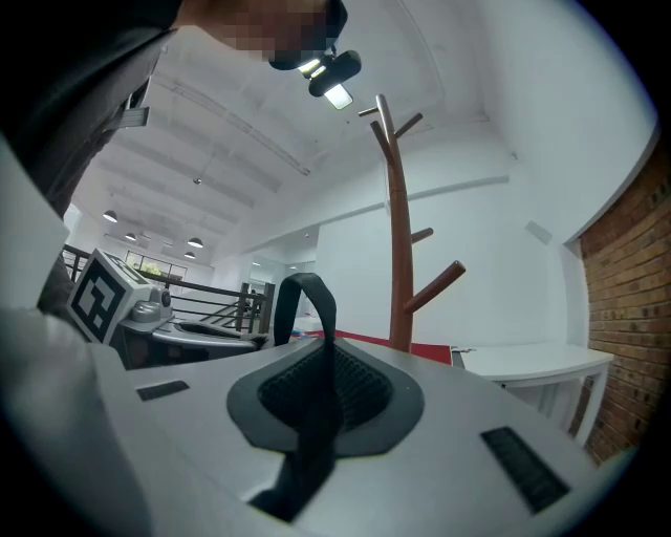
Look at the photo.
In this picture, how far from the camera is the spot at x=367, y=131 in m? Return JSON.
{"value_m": 1.53}

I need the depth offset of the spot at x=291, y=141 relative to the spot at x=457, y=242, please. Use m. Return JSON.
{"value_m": 1.06}

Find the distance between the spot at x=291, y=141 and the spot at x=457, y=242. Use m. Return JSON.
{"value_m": 2.68}

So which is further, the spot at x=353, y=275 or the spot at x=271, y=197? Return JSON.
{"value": "spot at x=271, y=197"}

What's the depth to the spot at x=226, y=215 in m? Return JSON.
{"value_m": 4.32}

